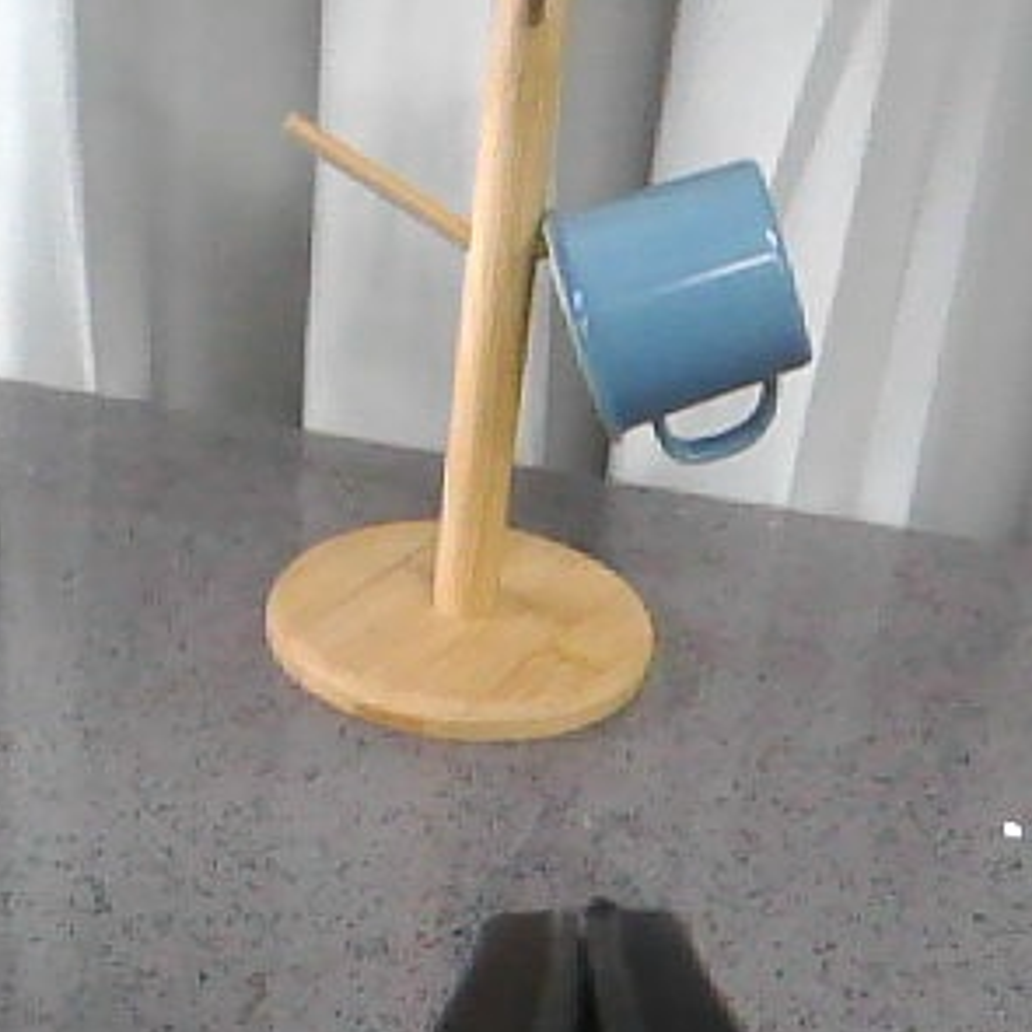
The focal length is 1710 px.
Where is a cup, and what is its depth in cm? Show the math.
Position in the image: (676, 285)
Endpoints: (580, 352), (795, 290)
Apparent size = √((795 - 580)² + (352 - 290)²) = 224 px
Real size ≈ 6.7 cm
Distance from the camera = focal length · real size / apparent size = 1710 · 6.7 / 224 = 51.1 cm
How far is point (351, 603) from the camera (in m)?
0.573
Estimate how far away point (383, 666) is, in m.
0.541
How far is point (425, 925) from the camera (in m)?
0.452
